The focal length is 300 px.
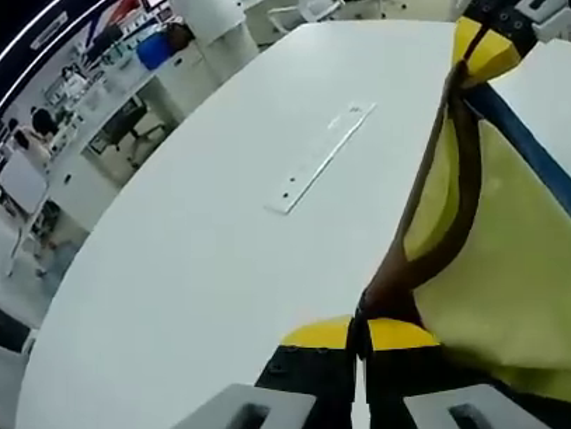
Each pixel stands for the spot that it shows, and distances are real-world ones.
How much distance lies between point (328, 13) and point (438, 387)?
2501mm

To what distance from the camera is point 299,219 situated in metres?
0.456

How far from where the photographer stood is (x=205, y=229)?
0.544 metres

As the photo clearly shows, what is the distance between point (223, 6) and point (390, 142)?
1.802m

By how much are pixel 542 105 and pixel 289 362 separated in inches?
22.65

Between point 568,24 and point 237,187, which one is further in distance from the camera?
point 237,187

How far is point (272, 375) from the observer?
0.247 ft

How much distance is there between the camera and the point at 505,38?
118 mm

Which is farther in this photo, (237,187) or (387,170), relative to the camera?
(237,187)

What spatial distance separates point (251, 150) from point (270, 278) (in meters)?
0.307

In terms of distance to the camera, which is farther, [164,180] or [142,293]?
[164,180]

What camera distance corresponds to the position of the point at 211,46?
195.7 centimetres

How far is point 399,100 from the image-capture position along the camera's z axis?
51.8 centimetres

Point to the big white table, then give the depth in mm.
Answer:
(218, 269), 474 mm

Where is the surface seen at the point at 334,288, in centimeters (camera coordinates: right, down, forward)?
(6.0, 9.4, 36.7)

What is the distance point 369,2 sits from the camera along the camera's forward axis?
2949mm

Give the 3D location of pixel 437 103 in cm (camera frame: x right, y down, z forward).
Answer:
(27.5, -20.8, 47.0)

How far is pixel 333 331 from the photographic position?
0.100m
